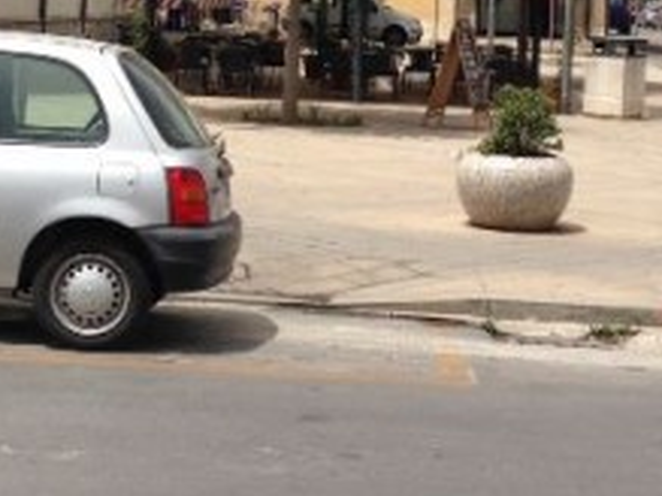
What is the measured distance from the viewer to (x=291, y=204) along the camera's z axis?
16.0 meters

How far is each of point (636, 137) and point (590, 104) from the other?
3.68 meters

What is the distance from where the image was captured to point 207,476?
23.6ft

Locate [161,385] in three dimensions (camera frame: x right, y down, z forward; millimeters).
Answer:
(-744, 603, 8904)

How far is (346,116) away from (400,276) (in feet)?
44.7

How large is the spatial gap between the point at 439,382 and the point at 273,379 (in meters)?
0.78

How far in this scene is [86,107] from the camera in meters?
9.73

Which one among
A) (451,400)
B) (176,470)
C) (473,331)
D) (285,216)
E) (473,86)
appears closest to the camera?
(176,470)

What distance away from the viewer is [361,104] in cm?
2911

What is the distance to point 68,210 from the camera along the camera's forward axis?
9.46 metres

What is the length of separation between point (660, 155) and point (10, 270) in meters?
14.1

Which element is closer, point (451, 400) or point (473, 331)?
point (451, 400)

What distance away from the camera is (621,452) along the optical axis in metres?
7.98

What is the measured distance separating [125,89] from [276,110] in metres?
16.7

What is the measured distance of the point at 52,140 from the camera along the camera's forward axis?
9625 millimetres

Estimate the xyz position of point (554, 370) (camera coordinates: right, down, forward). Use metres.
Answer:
(1.08, 0.59, 9.96)

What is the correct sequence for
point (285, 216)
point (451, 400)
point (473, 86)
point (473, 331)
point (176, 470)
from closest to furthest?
point (176, 470) < point (451, 400) < point (473, 331) < point (285, 216) < point (473, 86)

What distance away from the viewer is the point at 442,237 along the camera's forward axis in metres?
14.3

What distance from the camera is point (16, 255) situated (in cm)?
955

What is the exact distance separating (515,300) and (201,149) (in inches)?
95.9

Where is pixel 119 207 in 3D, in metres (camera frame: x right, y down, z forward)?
(-0.99, -0.19, 9.47)

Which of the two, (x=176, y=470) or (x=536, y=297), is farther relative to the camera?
(x=536, y=297)
